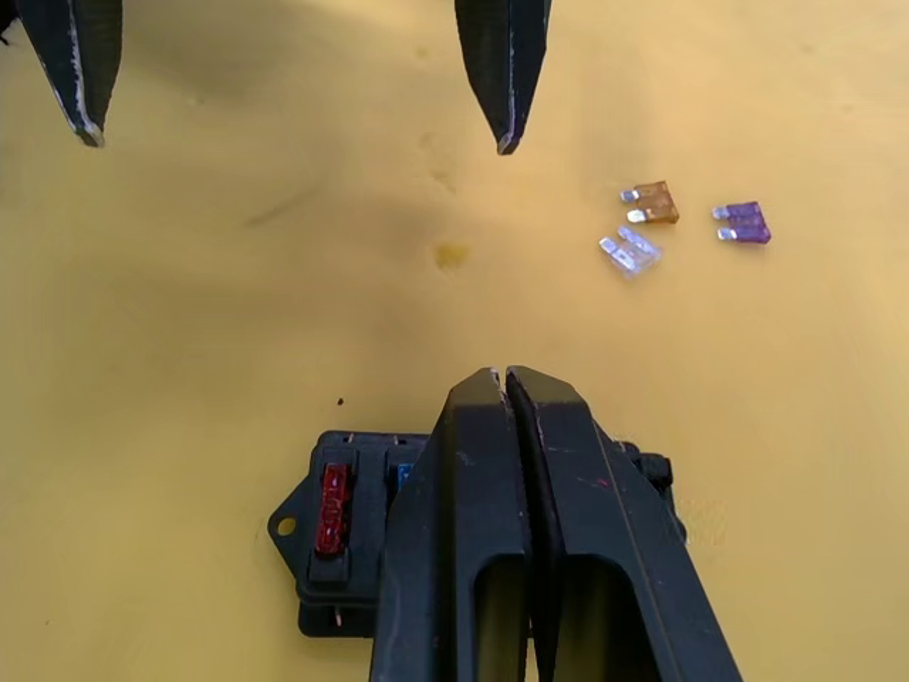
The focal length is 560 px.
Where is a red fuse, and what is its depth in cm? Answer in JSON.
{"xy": [335, 479], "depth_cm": 12.6}
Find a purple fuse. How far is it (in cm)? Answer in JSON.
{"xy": [746, 219], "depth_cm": 21.6}
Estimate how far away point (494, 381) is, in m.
0.09
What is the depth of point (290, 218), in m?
0.19
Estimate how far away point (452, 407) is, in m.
0.08
